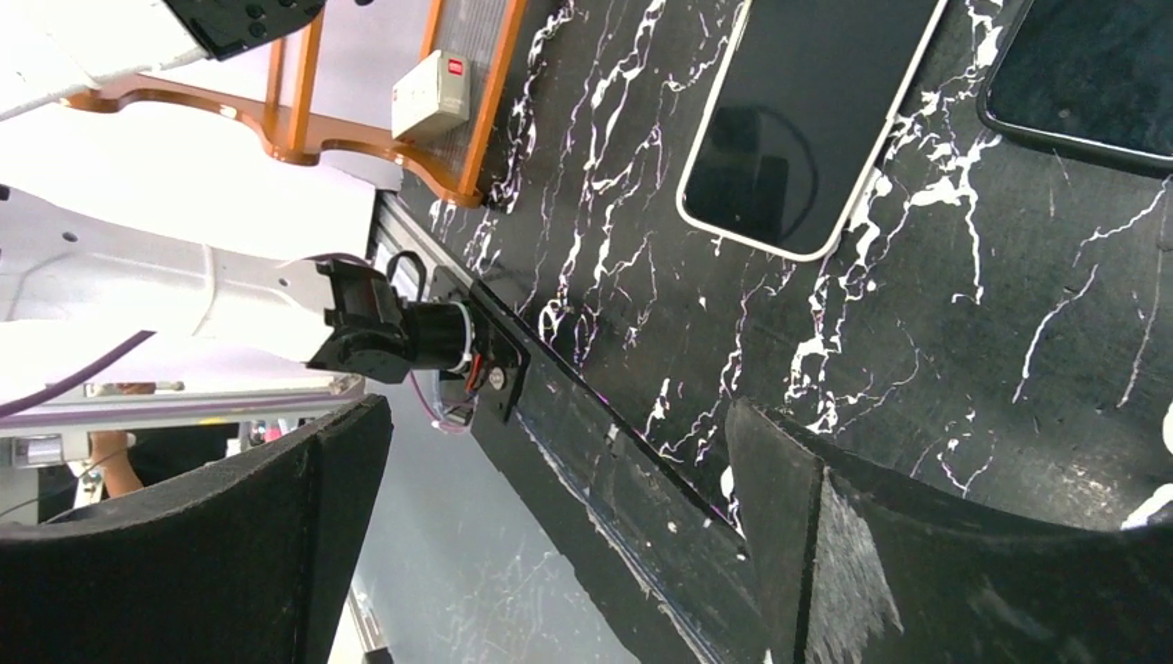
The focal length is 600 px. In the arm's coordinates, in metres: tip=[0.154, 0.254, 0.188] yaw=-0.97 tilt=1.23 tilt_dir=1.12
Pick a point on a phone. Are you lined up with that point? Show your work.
Phone: pixel (825, 56)
Going straight down, the gripper lands at: (900, 398)
Gap right in the picture ≈ -0.023 m
Gap up in the picture ≈ 0.161 m
Picture right, in the arm's axes = (cos(yaw), sin(yaw)) = (cos(-0.97), sin(-0.97)) = (0.565, -0.825)
Picture up, in the arm's axes = (-sin(yaw), cos(yaw)) = (0.825, 0.565)
Move = gap right × picture right + gap up × picture up = -0.023 × (0.565, -0.825) + 0.161 × (0.825, 0.565) = (0.120, 0.110) m
New position = tip + move = (0.154, 0.254) + (0.120, 0.110) = (0.274, 0.364) m
Length of the move = √(0.120² + 0.110²) = 0.163 m
Lined up (within 0.02 m)? 0.163 ≥ 0.02, so no
